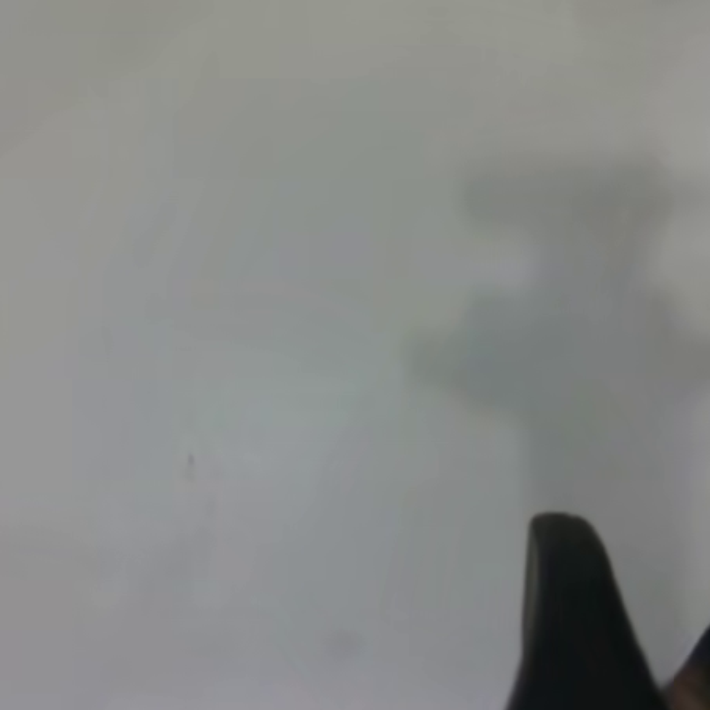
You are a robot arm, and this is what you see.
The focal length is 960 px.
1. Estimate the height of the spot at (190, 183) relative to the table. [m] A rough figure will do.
0.00 m
